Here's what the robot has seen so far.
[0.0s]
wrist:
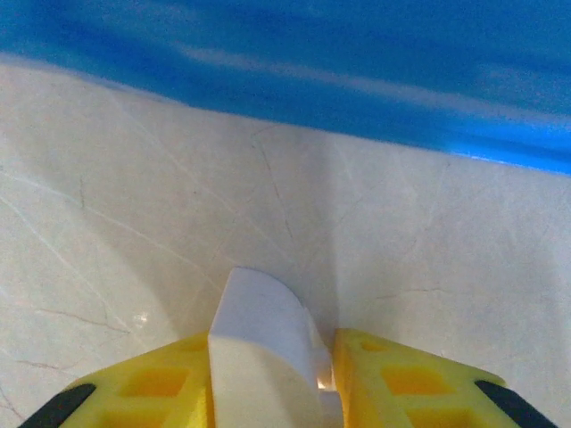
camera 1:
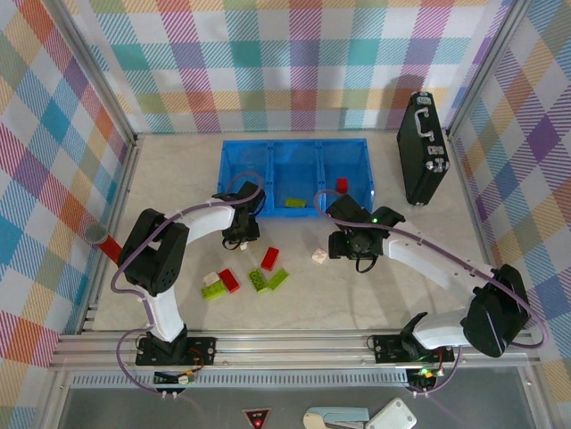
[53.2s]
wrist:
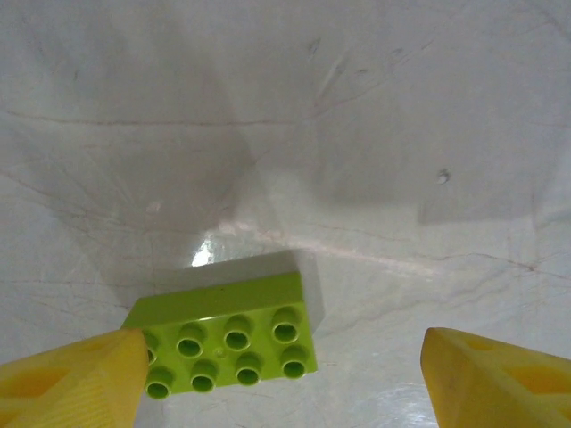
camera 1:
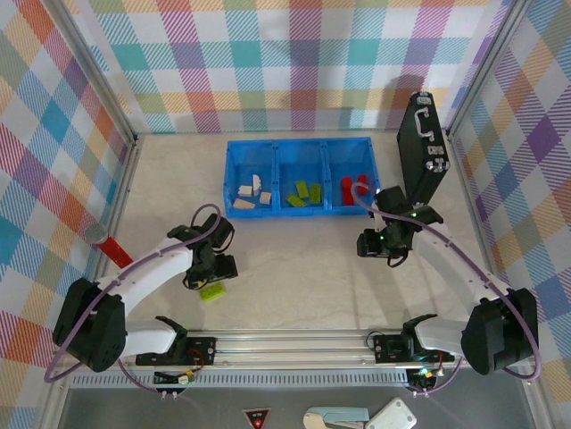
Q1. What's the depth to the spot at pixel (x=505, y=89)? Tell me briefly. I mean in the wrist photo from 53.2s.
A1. Around 10.8 centimeters.

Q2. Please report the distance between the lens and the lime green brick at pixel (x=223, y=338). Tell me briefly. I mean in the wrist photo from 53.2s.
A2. Roughly 11.4 centimeters.

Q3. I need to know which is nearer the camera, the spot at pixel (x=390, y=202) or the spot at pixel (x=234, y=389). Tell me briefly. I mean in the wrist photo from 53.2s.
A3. Pretty sure it's the spot at pixel (x=390, y=202).

